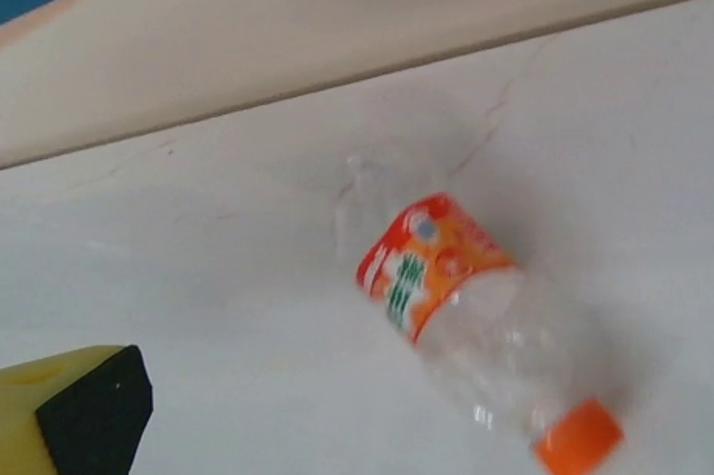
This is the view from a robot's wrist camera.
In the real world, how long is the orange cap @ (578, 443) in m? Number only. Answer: 0.03
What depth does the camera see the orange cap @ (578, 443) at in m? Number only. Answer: 0.20
